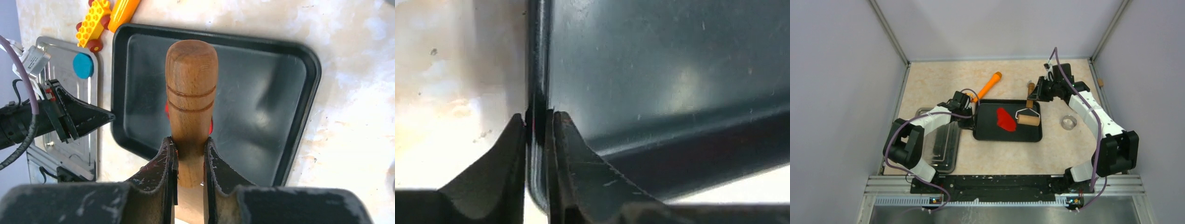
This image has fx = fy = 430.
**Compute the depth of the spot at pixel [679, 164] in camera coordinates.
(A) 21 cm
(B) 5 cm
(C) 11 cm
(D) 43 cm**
(A) 21 cm

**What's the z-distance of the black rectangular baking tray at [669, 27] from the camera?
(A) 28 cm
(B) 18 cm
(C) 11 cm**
(B) 18 cm

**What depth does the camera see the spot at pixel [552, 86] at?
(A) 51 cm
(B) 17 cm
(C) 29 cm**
(B) 17 cm

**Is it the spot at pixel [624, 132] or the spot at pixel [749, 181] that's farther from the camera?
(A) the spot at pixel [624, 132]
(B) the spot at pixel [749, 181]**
(B) the spot at pixel [749, 181]

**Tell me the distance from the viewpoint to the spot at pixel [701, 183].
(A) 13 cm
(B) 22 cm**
(B) 22 cm

